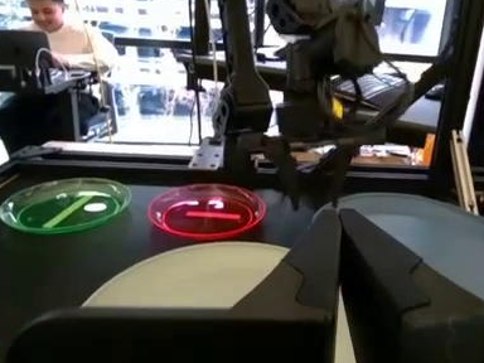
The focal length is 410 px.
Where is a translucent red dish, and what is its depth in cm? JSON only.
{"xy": [199, 212], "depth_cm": 56.9}
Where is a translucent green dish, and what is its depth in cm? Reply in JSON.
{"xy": [62, 206], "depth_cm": 55.5}
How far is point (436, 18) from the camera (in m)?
3.22
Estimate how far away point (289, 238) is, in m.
0.52
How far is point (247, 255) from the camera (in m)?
0.45
